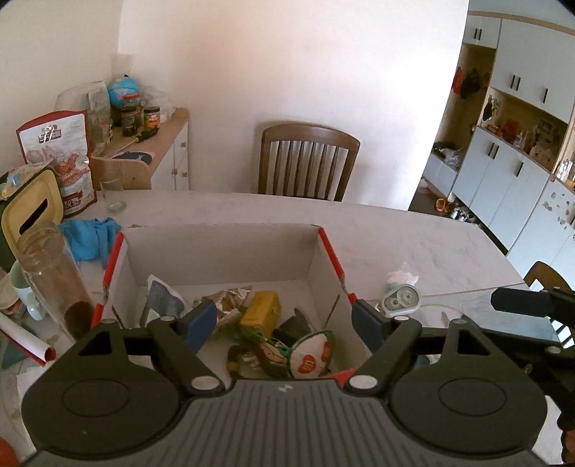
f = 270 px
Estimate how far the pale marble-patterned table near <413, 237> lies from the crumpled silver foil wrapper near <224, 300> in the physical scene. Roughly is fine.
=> Around 47 centimeters.
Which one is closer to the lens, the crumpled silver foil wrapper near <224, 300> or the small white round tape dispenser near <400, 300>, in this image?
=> The crumpled silver foil wrapper, I think.
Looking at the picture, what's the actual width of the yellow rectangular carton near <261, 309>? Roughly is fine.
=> Around 4 centimeters across.
